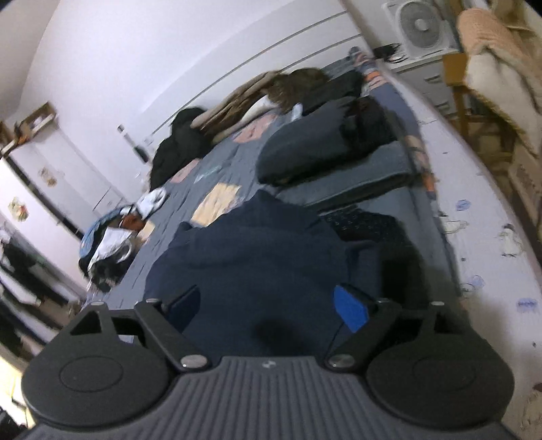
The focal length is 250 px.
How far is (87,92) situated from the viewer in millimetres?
1496

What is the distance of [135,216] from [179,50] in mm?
1075

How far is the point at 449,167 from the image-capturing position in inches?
15.58

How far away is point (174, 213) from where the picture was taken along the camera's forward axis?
1.044m

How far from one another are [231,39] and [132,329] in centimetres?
155.8

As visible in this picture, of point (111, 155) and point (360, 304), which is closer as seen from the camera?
point (360, 304)

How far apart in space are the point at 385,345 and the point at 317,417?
3.6 cm

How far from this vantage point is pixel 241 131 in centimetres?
124.9

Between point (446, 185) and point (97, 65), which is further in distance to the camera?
point (97, 65)

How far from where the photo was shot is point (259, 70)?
4.100 ft

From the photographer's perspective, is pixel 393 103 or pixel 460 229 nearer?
pixel 460 229

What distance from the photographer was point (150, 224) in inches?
45.55

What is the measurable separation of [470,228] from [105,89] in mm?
2283

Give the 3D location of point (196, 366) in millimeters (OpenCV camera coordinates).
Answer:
(-18, 35, 55)

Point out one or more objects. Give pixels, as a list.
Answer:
- white fan (420, 27)
- navy garment (250, 256)

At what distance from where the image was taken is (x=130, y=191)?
7.322 ft

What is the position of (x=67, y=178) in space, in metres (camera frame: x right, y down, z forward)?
(-2.111, -0.519, 2.000)

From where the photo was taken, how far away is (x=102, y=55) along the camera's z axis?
1.268 meters
